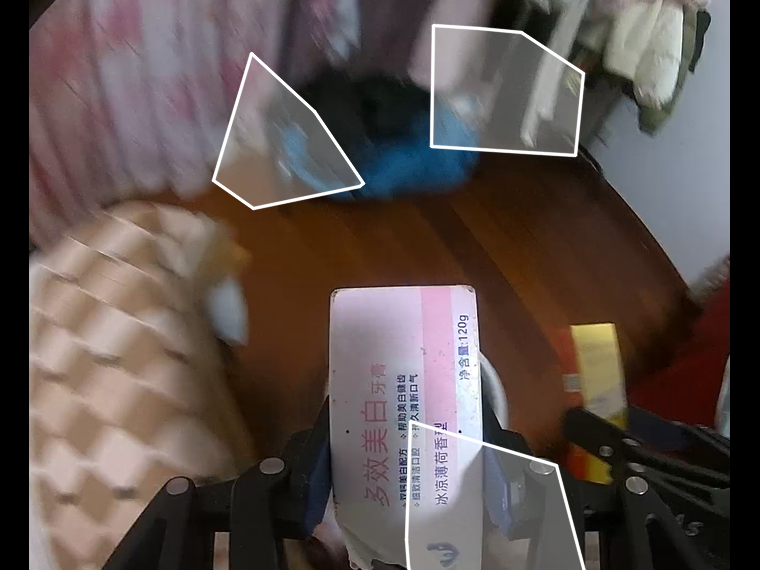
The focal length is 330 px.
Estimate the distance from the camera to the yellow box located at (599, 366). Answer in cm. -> 15.1
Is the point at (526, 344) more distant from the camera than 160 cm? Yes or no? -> no
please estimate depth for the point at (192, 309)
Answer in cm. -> 35.0
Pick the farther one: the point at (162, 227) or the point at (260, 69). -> point at (260, 69)
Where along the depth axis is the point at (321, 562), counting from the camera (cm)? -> 45.0
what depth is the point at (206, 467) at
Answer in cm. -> 20.3
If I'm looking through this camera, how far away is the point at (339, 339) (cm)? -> 9.7
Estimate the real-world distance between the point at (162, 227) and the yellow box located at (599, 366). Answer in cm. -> 44.4
